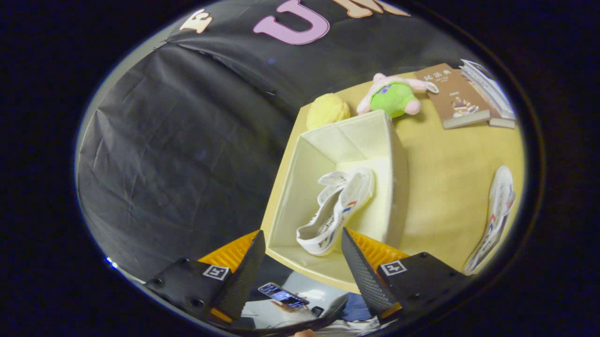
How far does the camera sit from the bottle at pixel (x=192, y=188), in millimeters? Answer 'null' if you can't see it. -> null
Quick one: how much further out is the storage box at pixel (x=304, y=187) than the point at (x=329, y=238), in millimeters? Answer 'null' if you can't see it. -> approx. 91 millimeters
